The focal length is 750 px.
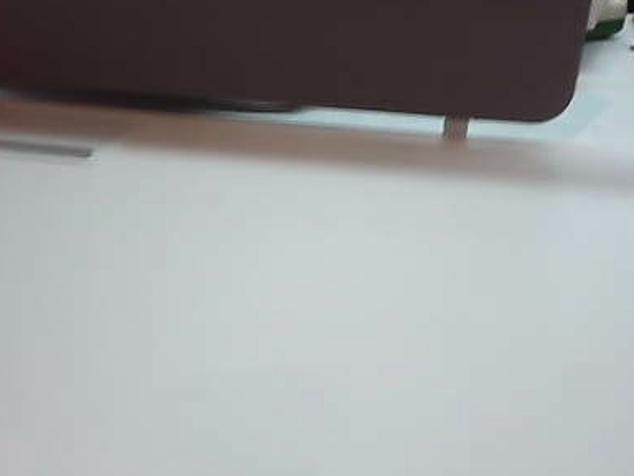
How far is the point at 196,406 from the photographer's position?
372 mm

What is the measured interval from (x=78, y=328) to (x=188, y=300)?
6.7 centimetres

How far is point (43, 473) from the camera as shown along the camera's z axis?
32.9 centimetres

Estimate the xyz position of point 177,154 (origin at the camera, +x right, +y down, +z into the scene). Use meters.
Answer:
(-0.129, -0.077, 0.686)

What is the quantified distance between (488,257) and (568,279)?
0.054 metres

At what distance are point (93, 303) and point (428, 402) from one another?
21.2cm

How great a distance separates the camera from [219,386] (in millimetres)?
387

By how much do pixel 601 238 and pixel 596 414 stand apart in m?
0.207

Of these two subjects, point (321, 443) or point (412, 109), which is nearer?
point (321, 443)

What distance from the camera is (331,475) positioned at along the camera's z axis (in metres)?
0.333

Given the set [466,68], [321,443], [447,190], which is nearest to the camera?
[321,443]

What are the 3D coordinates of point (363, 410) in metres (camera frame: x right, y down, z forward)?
(0.023, 0.086, 0.372)

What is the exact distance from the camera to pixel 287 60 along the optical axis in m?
0.728

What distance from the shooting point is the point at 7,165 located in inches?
25.73

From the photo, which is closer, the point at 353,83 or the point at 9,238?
the point at 9,238

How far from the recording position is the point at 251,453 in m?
0.343

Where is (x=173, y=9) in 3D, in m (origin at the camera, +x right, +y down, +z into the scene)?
(-0.139, -0.222, 0.726)

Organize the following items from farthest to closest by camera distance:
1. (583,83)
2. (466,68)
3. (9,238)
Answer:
(583,83) > (466,68) > (9,238)

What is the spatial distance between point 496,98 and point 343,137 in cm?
14.9

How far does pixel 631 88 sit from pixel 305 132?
434 mm

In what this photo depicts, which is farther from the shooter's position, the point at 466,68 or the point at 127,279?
the point at 466,68

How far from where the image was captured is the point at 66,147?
2.293 ft

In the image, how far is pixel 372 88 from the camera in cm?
72.4
